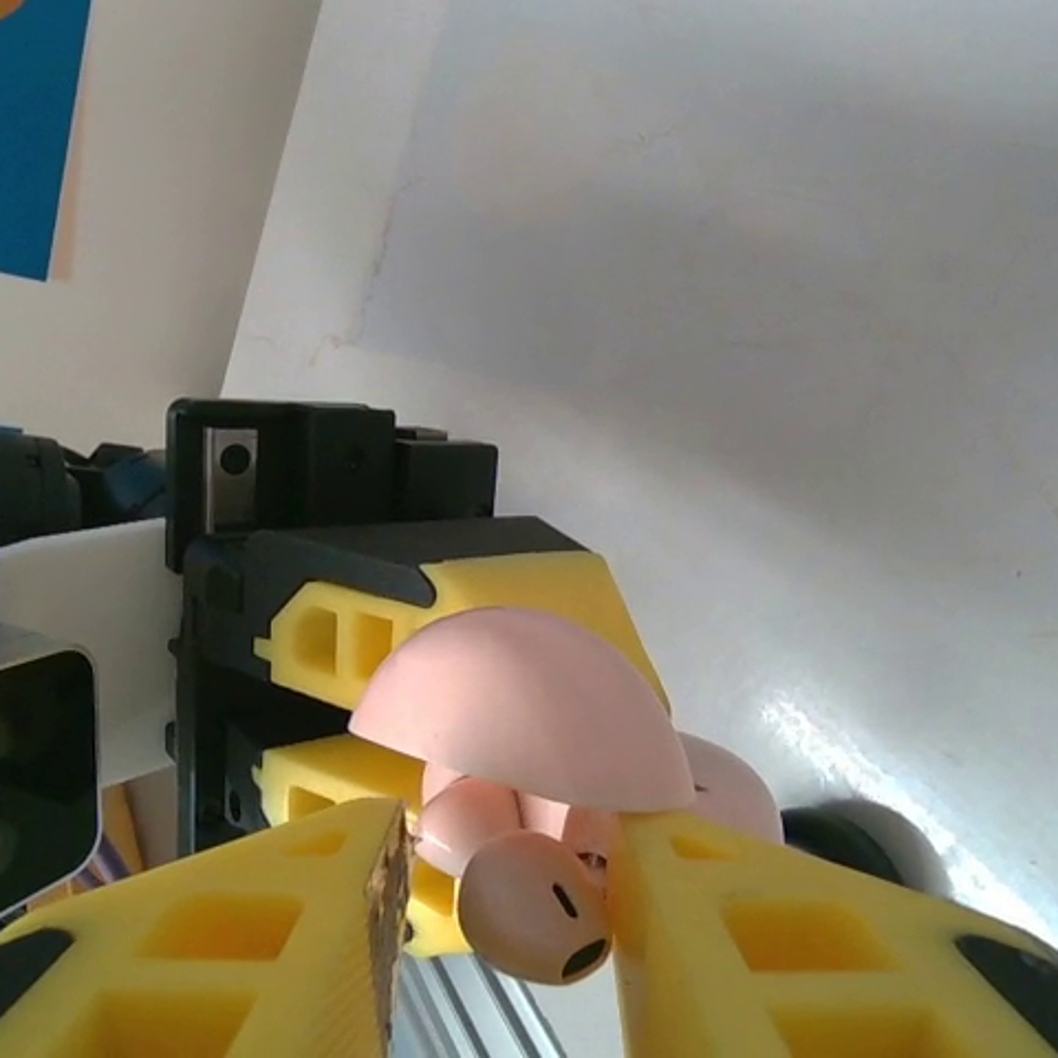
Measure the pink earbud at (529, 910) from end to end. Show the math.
True size ≈ 1.6 cm
Edges: (485, 847), (578, 979)
Size in pixels = √((578 − 485)² + (979 − 847)²) = 161 px
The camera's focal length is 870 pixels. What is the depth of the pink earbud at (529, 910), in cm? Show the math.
Distance = focal length × true size ÷ size in pixels = 870 × 1.6 ÷ 161 = 8.6 cm
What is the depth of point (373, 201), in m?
0.493
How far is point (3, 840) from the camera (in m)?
0.134
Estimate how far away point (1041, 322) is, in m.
0.204
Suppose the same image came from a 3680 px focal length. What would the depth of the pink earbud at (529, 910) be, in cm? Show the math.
Distance = focal length × true size ÷ size in pixels = 3680 × 1.6 ÷ 161 = 36.6 cm
